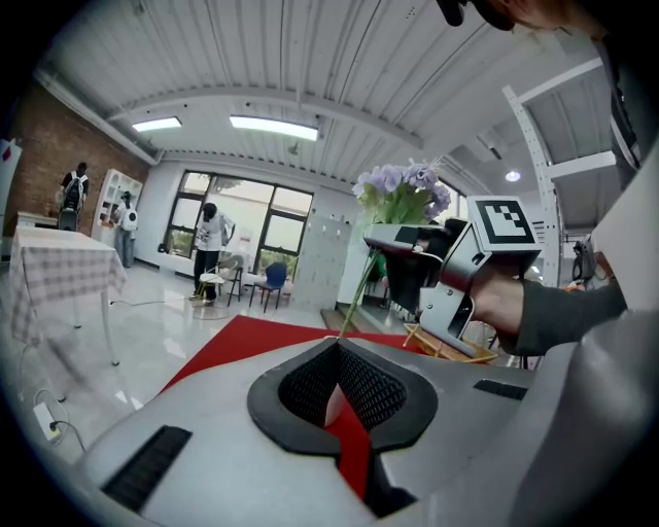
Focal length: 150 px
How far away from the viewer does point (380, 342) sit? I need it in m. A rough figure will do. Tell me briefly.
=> Roughly 0.5 m.
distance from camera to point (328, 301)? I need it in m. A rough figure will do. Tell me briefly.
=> Roughly 3.0 m from the viewpoint.
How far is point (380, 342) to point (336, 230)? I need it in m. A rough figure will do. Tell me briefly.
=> Somewhere around 2.7 m.
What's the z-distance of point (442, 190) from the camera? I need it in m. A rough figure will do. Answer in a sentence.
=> It's 0.2 m away.
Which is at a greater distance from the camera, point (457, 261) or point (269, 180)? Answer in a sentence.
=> My answer is point (269, 180).
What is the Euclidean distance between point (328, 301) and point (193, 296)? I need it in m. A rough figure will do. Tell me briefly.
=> Just about 2.3 m.
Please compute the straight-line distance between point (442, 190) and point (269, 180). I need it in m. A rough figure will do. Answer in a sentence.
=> I get 4.0 m.
